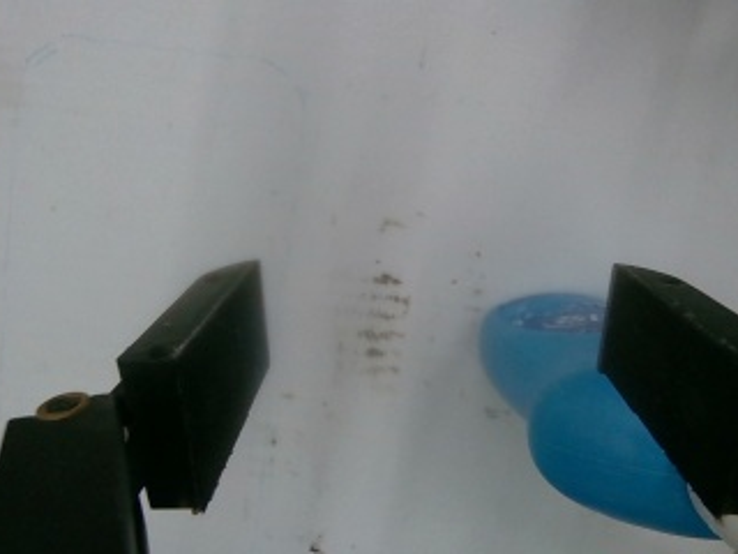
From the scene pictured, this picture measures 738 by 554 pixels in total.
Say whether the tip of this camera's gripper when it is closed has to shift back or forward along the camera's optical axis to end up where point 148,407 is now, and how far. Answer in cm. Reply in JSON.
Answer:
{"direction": "back", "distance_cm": 4.0}

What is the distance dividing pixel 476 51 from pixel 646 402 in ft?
0.811

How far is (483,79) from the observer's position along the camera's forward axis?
28.5cm

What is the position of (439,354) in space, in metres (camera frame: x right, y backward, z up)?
(0.043, -0.302, -0.047)

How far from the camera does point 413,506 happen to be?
0.312 meters

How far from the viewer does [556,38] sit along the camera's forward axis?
279 millimetres

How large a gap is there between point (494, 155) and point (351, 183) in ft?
0.279

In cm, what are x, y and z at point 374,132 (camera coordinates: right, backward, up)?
(0.4, -29.4, 8.4)

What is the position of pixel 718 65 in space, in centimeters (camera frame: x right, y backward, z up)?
(19.7, -27.3, 11.9)

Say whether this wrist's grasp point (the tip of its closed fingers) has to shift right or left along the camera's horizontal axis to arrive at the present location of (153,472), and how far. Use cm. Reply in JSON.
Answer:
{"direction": "left", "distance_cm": 4.6}

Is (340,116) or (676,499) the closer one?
(676,499)

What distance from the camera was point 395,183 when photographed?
295mm

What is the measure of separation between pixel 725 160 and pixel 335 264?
0.232m

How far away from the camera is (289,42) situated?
29.4 centimetres

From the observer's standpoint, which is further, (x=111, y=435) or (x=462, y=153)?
(x=462, y=153)

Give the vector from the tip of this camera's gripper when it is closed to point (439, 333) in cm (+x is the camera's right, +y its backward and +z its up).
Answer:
(2.9, -18.8, -2.6)

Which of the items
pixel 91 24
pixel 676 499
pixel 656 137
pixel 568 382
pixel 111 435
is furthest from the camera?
pixel 91 24

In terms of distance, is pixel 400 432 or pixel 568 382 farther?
pixel 400 432

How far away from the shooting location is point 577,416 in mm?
144

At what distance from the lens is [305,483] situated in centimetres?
31.7

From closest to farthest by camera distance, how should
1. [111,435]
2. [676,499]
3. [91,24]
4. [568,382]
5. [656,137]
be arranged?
1. [111,435]
2. [676,499]
3. [568,382]
4. [656,137]
5. [91,24]

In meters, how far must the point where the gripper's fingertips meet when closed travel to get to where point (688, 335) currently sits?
0.052

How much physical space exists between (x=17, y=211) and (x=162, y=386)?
1.037ft

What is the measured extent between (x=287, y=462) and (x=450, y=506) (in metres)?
0.106

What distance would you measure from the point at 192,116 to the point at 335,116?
0.283ft

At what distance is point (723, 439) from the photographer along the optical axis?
0.233 feet

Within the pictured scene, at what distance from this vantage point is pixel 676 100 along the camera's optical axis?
276 millimetres
